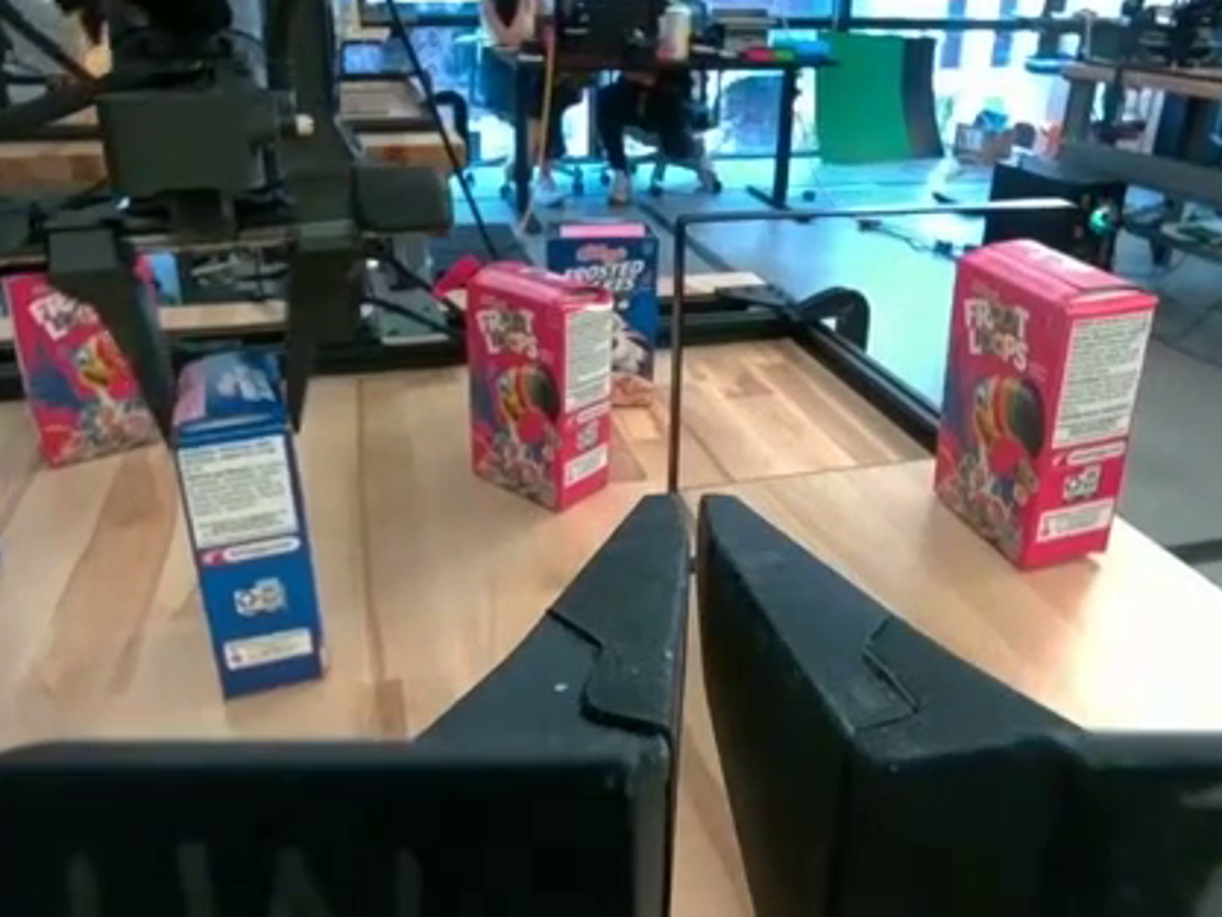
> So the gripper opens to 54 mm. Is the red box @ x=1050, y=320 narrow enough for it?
No
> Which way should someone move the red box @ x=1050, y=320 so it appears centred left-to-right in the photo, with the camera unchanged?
left
